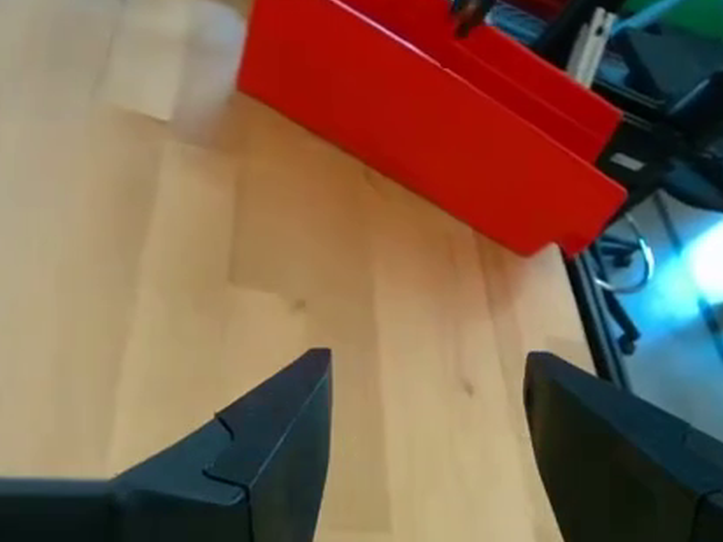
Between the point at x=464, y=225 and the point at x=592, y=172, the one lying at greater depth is the point at x=464, y=225.
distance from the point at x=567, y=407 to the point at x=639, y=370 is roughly 1.762m
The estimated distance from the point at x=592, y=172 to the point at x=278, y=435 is 0.362m.
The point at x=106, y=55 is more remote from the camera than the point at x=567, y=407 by 0.288m.
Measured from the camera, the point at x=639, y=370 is 1.641m away.
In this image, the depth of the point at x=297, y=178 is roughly 0.391m.
